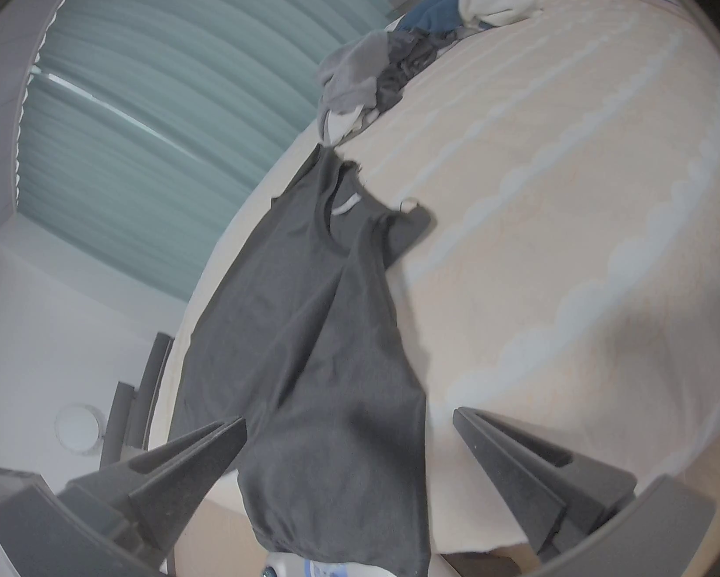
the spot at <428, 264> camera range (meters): 0.131
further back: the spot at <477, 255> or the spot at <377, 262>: spot at <377, 262>
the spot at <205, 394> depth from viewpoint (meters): 0.274
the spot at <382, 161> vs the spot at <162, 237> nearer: spot at <382, 161>
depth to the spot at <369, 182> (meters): 0.231
